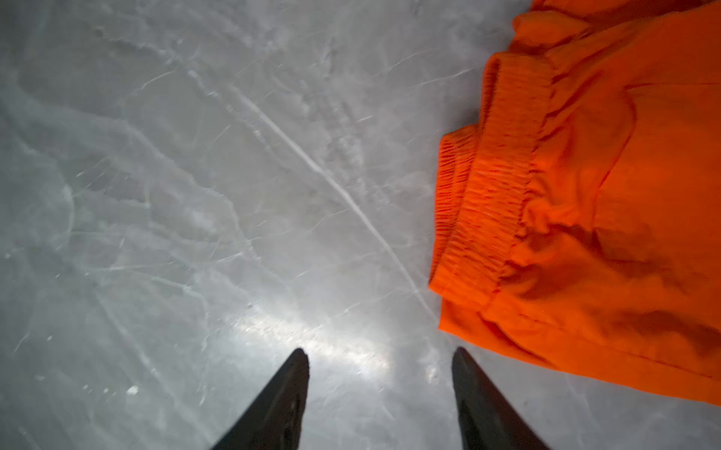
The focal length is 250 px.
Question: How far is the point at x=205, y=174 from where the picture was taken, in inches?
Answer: about 10.5in

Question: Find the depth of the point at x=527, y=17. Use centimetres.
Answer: about 20.7cm

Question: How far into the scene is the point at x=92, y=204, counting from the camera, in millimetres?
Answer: about 283mm

